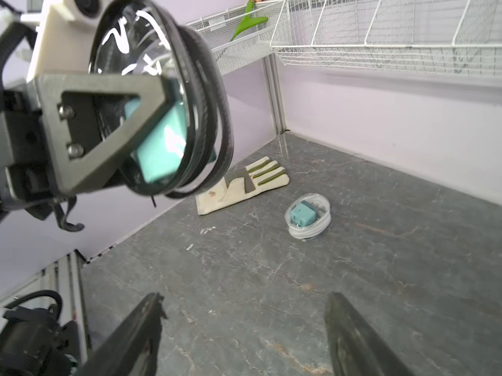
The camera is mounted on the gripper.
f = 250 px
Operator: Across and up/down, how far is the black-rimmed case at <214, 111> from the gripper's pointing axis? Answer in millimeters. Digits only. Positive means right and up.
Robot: [-14, 55]
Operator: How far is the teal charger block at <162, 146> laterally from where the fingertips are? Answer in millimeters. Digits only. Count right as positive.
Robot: -42
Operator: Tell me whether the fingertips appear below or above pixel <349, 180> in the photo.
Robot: below
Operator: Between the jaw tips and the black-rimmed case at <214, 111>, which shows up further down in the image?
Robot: the jaw tips
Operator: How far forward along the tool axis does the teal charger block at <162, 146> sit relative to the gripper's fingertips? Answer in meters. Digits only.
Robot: 0.057
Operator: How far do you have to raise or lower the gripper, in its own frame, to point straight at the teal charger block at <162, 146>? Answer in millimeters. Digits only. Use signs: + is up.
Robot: 39
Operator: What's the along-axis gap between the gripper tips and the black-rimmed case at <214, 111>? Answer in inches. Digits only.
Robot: 2.4
